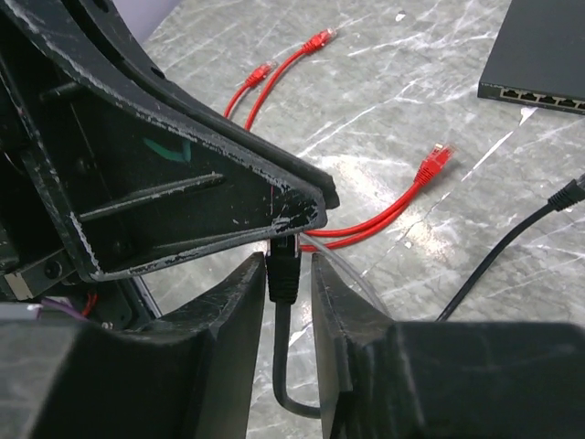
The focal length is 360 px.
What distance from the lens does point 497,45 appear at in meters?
0.324

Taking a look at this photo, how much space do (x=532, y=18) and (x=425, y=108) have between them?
0.376 ft

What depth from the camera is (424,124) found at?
14.02 inches

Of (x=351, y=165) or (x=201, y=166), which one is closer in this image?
(x=201, y=166)

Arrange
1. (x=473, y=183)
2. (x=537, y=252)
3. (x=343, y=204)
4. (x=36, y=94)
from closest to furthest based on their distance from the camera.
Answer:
(x=36, y=94)
(x=537, y=252)
(x=473, y=183)
(x=343, y=204)

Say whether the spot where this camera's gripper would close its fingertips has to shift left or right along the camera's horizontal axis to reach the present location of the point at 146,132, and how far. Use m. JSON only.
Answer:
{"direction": "left", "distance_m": 0.045}

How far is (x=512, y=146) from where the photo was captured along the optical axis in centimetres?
32.0

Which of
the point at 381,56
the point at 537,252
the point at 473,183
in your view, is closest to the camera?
the point at 537,252

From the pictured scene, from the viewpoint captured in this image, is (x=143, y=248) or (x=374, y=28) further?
(x=374, y=28)

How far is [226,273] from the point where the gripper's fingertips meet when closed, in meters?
0.265

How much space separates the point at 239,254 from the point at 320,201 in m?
0.292

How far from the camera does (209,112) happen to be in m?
0.128

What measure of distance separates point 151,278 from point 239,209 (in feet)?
1.185

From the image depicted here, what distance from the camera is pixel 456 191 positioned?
12.95 inches

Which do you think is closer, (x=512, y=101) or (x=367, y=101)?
(x=512, y=101)

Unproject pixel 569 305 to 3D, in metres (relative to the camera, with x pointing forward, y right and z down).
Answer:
(0.275, 0.210, 0.068)

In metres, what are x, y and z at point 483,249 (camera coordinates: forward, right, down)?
(0.308, 0.158, 0.027)

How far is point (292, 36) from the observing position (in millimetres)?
451

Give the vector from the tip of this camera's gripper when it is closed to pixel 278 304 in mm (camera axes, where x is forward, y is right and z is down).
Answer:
(-3, -3, 17)

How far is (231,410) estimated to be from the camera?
0.080m

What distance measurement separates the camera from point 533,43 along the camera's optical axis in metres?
0.313

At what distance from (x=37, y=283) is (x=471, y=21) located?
1.394 ft

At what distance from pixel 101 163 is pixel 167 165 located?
25 mm

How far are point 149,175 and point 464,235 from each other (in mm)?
278

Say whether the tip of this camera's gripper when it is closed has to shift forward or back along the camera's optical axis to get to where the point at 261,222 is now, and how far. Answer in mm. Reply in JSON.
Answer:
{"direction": "back", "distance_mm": 25}

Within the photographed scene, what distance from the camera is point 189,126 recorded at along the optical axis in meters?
0.114

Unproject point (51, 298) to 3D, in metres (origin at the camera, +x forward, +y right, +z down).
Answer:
(0.483, -0.336, 0.110)
